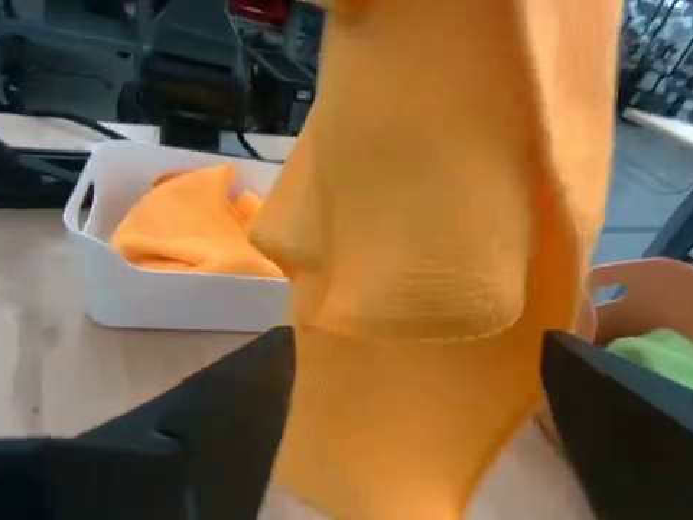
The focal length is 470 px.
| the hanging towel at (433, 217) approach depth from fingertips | 0.5 inches |
